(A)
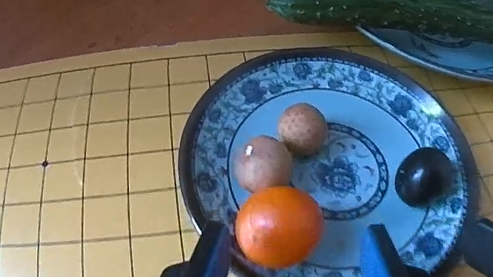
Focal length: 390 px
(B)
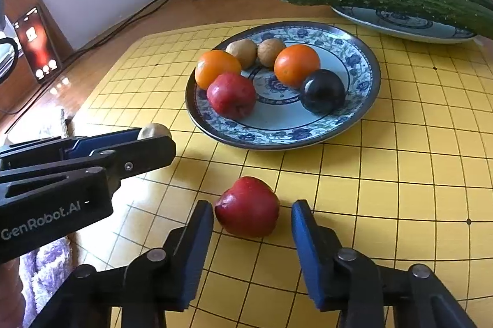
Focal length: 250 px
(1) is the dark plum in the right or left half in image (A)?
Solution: Right
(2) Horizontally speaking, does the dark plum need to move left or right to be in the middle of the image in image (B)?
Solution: Left
